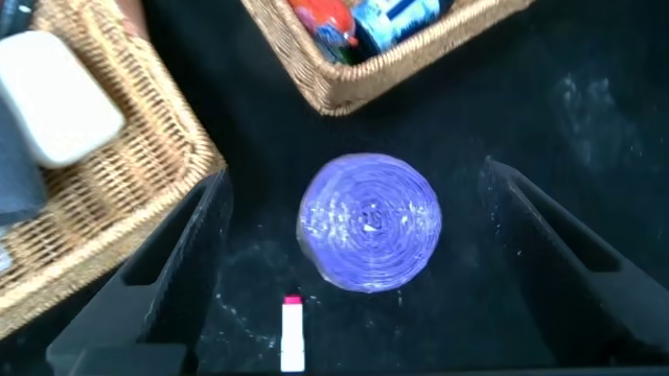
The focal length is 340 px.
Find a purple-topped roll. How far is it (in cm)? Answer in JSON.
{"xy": [370, 213], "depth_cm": 14.9}
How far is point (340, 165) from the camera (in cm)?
15.4
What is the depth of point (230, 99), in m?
0.266
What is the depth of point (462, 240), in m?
0.271
